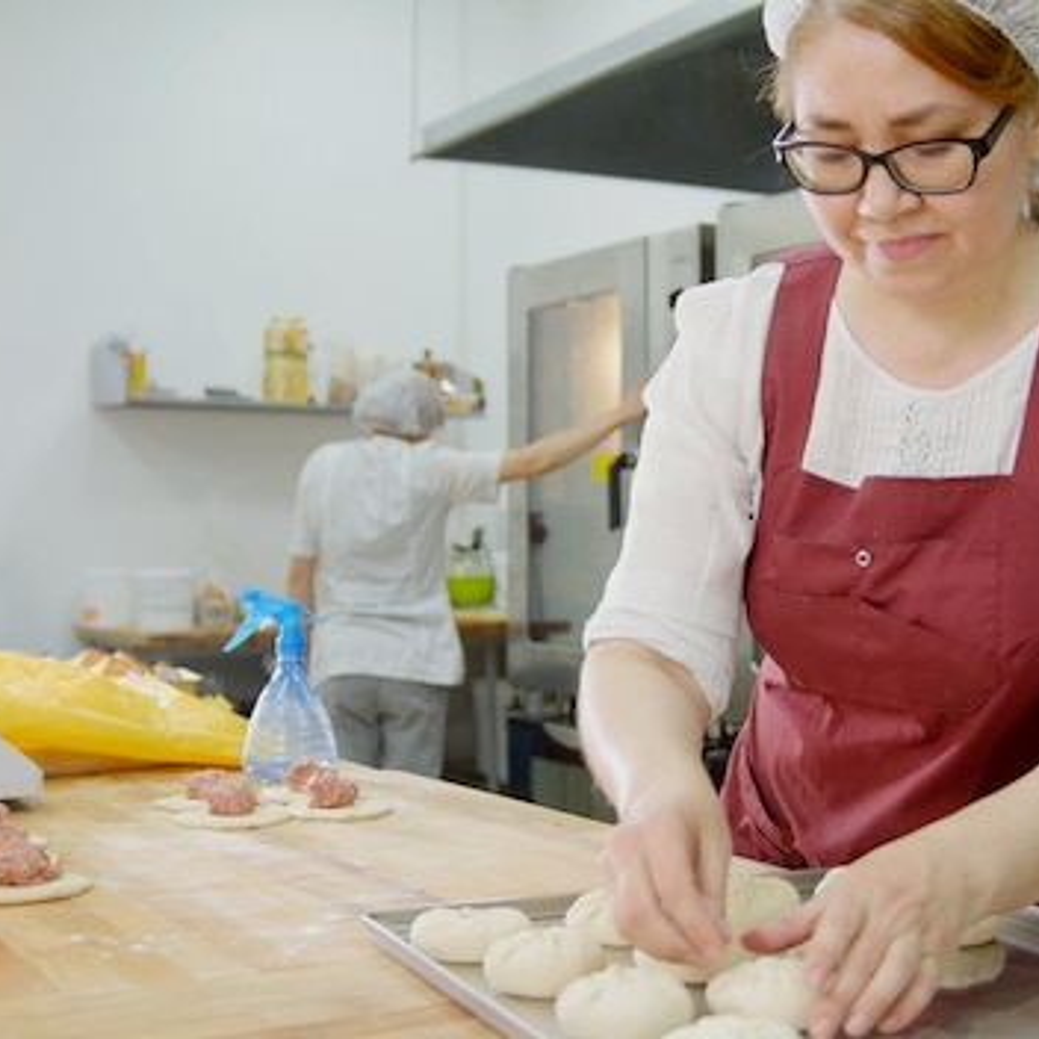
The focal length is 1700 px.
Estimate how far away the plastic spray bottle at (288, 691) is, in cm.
220.5
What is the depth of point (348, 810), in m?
1.962
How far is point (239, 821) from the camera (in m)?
1.909
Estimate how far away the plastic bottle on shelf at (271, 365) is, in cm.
616.0
